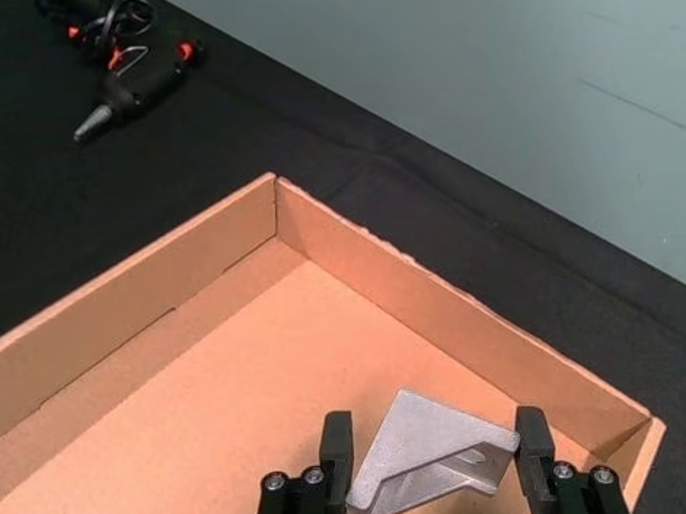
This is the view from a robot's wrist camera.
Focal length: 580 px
How much distance separates the camera from the angle iron at (428, 459) in cm?
Answer:
14.9
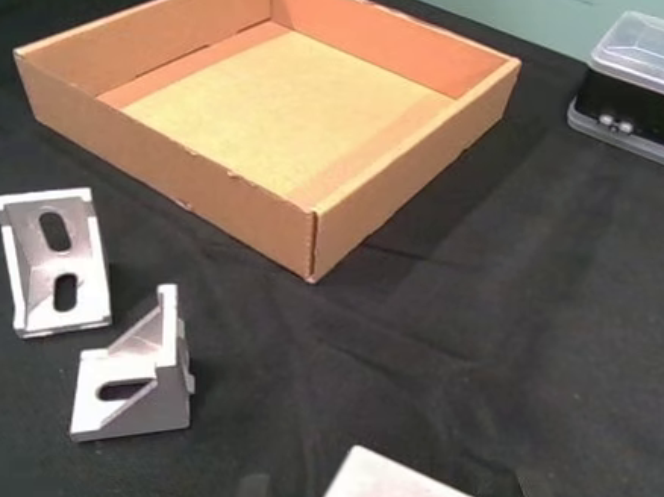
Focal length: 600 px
How much distance separates the camera from the box at (181, 170) in cm?
Answer:
28.2
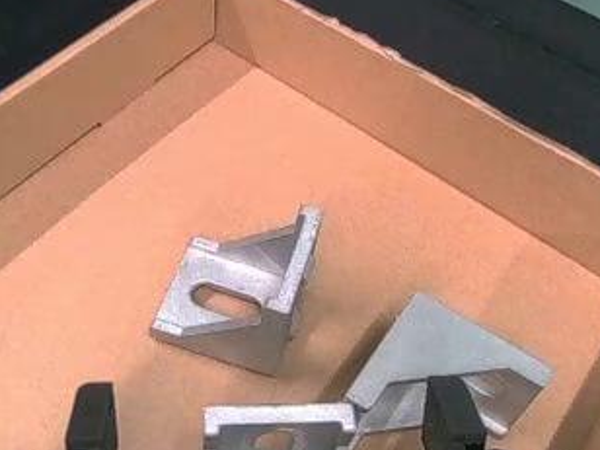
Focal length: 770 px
How much distance separates the camera from the spot at (408, 154) in cm?
Answer:
28.9
